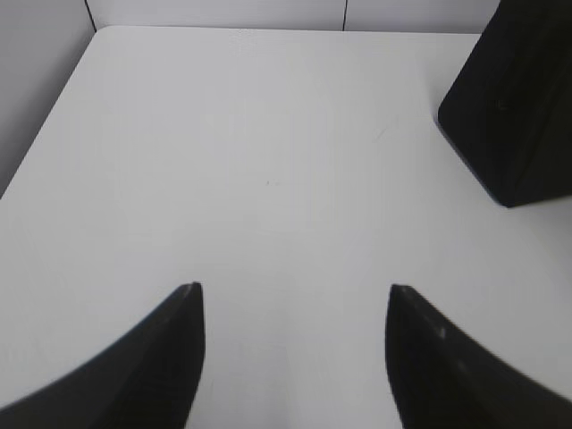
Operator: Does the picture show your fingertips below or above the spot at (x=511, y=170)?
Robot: below
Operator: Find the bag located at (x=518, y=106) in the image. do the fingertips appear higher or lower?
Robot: lower
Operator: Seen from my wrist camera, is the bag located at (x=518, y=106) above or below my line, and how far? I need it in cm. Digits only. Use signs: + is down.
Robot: -0.4
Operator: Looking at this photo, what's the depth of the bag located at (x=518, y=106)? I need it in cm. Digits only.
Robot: 42.2
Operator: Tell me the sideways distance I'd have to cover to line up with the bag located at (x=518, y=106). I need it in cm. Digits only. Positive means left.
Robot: -21.7
